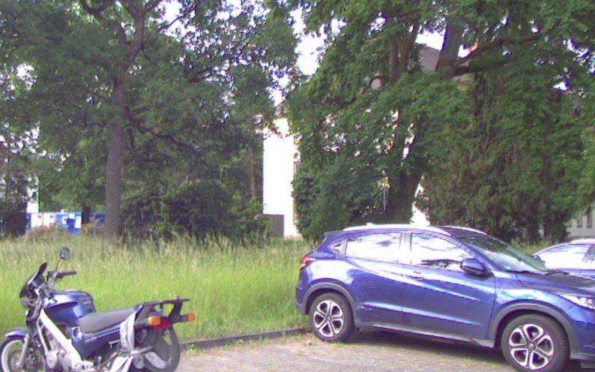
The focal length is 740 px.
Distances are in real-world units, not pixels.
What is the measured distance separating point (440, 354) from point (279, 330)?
7.08ft

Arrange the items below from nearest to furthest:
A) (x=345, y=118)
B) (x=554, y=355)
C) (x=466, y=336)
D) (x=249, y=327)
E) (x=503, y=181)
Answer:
(x=554, y=355)
(x=466, y=336)
(x=249, y=327)
(x=345, y=118)
(x=503, y=181)

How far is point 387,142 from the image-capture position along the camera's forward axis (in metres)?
28.9

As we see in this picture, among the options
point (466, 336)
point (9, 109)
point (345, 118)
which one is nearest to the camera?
point (466, 336)

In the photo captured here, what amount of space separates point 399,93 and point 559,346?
21679mm

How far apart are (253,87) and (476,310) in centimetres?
1532

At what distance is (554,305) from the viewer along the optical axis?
29.0 ft

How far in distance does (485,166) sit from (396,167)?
20975mm

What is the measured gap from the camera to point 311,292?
10676mm

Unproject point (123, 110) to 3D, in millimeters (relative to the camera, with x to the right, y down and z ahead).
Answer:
(-6319, -2688, 26841)

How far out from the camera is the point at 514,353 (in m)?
9.05

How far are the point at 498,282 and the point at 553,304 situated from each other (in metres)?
0.62

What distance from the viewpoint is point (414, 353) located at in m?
9.82

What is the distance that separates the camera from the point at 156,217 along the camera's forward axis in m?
36.2

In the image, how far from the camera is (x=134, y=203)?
3667 centimetres

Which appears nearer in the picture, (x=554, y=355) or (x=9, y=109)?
(x=554, y=355)

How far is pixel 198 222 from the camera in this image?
34.4 m

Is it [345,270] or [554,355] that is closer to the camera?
[554,355]

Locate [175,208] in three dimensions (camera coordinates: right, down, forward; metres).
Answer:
(-5.75, 1.01, 35.12)

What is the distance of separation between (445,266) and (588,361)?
1804 millimetres

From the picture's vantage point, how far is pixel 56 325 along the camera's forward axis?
599 centimetres

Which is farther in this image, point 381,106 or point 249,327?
point 381,106

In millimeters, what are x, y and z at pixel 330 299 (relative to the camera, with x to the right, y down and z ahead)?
(423, 1494, 10480)
